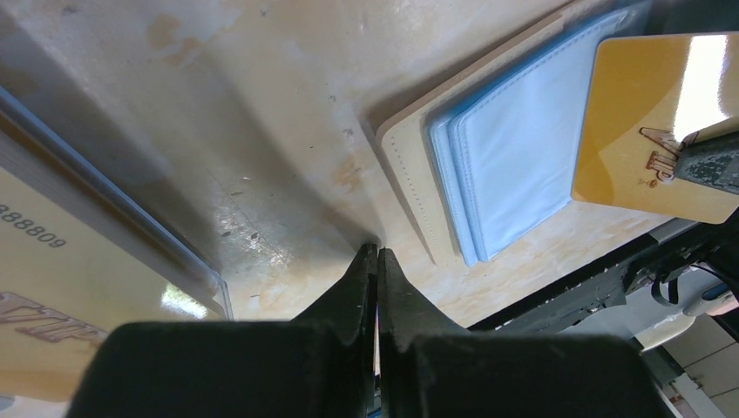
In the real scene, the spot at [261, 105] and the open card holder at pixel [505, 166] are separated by 84 mm, point to point.
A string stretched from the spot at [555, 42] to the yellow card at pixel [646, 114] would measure 45 mm.
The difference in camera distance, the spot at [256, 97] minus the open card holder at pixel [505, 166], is -44 mm.
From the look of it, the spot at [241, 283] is 135 mm from the camera.
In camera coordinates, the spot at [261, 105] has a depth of 88 mm.
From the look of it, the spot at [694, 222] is 313 mm from the camera.
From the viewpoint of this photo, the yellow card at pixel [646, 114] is 121 mm away.
